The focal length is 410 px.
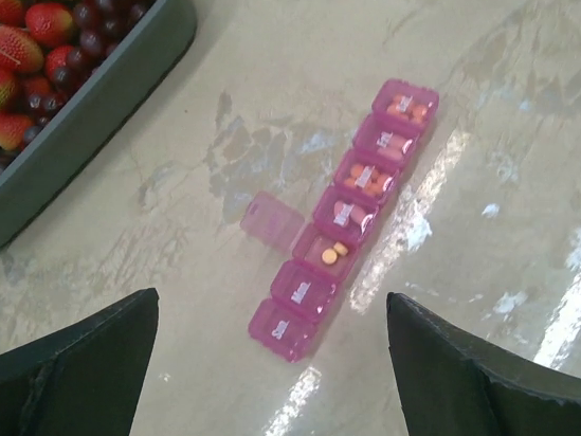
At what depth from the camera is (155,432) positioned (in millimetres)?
287

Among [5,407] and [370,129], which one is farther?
[370,129]

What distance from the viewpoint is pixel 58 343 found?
9.3cm

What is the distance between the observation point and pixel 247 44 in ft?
1.180

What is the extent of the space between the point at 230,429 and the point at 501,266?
20.6 centimetres

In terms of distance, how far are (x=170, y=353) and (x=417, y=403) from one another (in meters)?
0.231

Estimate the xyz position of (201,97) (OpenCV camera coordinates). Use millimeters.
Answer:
(-76, -103, 358)

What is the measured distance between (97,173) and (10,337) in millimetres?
158

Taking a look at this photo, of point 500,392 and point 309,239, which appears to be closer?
point 500,392

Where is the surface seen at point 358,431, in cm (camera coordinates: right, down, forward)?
(4.2, 13.2, 24.9)

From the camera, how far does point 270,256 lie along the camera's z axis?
299 millimetres

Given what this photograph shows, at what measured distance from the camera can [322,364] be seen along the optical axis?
0.875 feet

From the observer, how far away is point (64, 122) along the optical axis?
12.41 inches

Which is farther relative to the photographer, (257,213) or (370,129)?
(257,213)

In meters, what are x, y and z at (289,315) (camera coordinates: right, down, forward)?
(-0.001, 0.062, 0.260)

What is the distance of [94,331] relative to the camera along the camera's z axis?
10.2 cm

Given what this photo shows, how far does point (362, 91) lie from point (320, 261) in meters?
0.136

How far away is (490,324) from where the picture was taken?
245 millimetres

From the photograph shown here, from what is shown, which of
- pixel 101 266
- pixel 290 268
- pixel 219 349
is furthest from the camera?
pixel 101 266

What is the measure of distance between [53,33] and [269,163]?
236mm

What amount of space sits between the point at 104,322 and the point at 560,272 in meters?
0.249

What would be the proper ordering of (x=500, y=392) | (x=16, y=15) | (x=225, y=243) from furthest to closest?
(x=16, y=15) → (x=225, y=243) → (x=500, y=392)

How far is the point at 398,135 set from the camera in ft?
0.910
